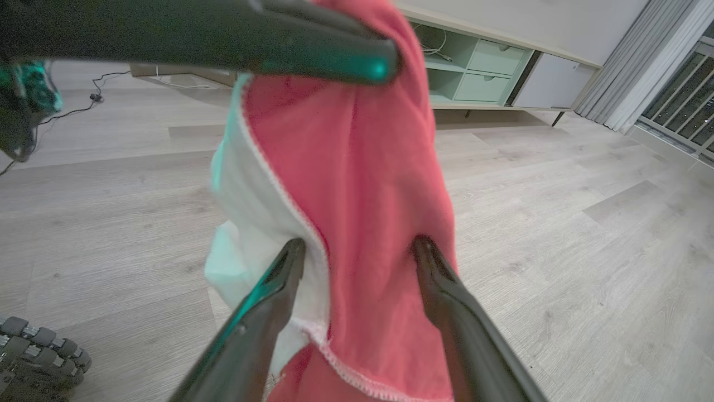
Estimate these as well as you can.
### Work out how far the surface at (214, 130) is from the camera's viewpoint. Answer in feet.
3.6 ft

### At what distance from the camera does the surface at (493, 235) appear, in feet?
3.3 ft

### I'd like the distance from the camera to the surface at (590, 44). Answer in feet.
7.9 ft

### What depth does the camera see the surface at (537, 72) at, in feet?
5.3 ft

